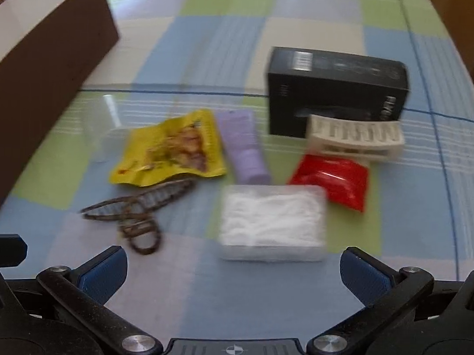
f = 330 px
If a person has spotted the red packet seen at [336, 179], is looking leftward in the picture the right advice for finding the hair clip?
Yes
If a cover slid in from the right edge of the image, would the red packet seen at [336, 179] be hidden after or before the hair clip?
Before
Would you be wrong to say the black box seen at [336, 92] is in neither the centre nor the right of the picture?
Yes
